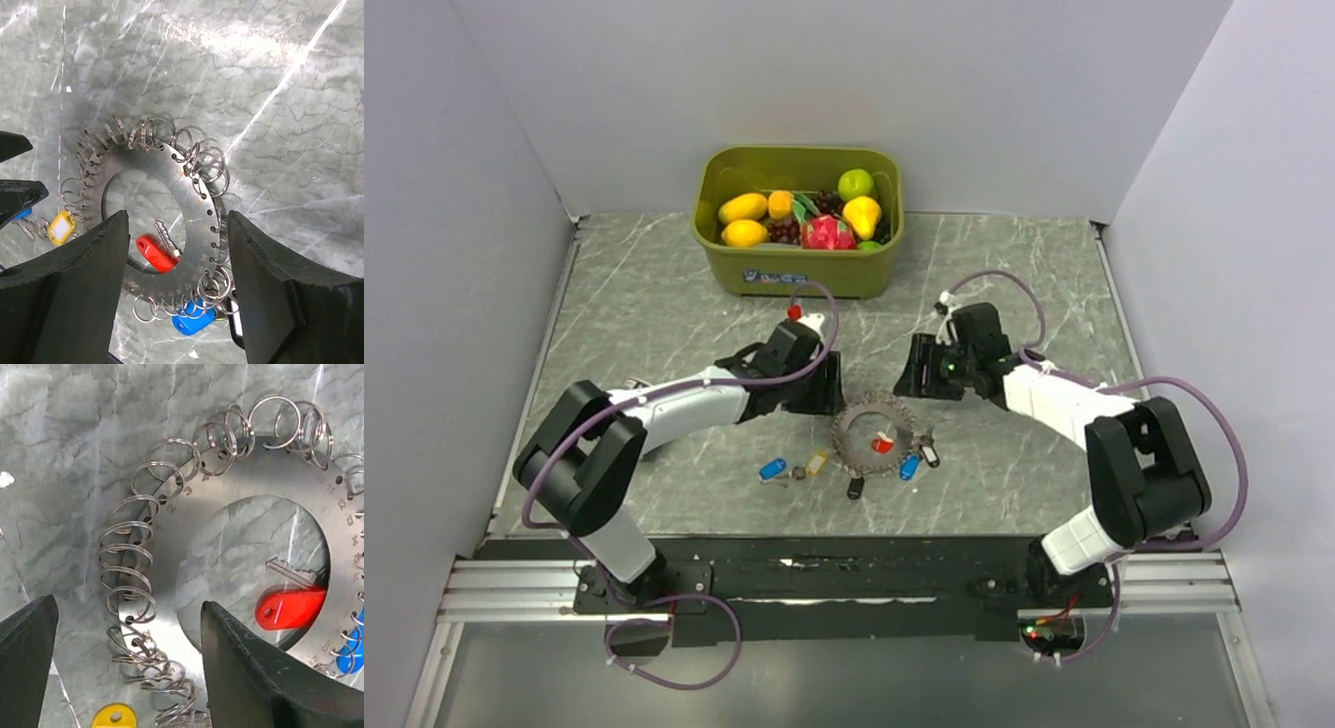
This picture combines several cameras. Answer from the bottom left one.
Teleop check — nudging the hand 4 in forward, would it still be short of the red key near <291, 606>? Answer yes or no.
No.
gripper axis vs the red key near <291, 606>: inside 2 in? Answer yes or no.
No.
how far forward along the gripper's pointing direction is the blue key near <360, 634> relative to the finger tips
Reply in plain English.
Looks like 1.8 in.
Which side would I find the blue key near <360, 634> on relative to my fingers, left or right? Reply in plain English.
Hmm, right.
